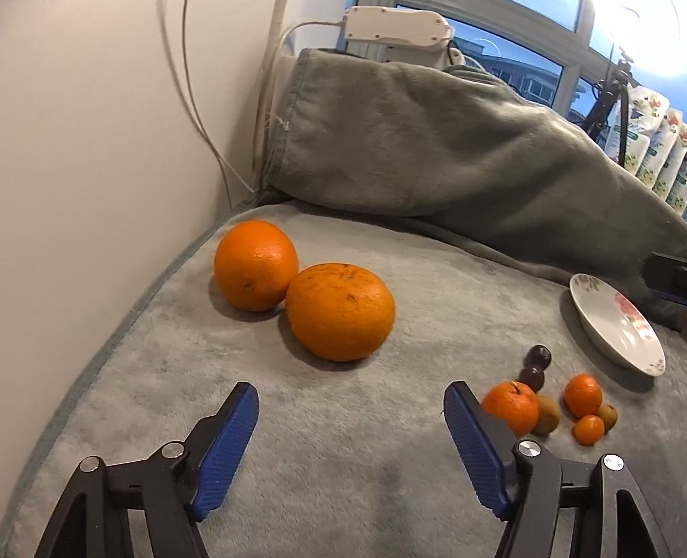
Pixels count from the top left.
At what distance from the camera does the surface at (363, 52) appear, in cm? 34.0 cm
Find the distance between the surface at (403, 133) and the camera. Measure in cm. 31.8 cm
In terms of distance to the camera, which is greater: the surface at (207, 149) or the surface at (391, 135)? the surface at (391, 135)
How long would a straight line from the surface at (403, 133) to the surface at (353, 455) be, in cm? 31.3 cm
What's the distance to the surface at (324, 443) from the camera position, in cm? 15.3 cm
The surface at (324, 443) is how far from the surface at (363, 52), in cm? 43.6 cm
